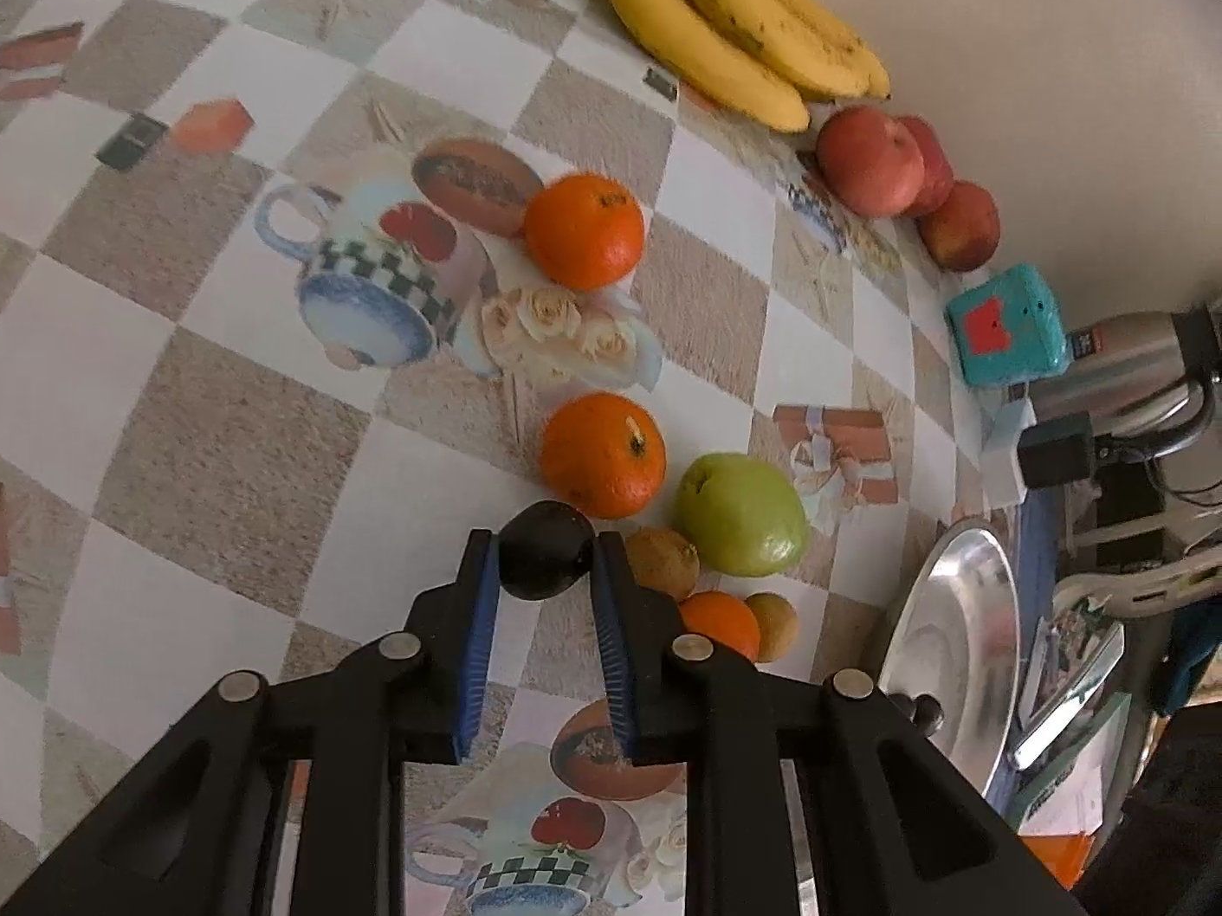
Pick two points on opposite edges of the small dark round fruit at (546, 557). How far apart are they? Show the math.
Real size ≈ 2.5 cm
Opposite edges: (546, 499), (546, 598)
Size in pixels = 598 − 499 = 99 px
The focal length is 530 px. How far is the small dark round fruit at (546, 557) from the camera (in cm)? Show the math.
Depth = focal length × real size / size in pixels = 530 × 2.5 / 99 = 13.4 cm
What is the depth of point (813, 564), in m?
0.201
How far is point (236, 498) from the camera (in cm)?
12.7
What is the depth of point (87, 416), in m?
0.112
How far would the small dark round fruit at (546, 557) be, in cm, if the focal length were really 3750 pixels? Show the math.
Depth = focal length × real size / size in pixels = 3750 × 2.5 / 99 = 94.7 cm
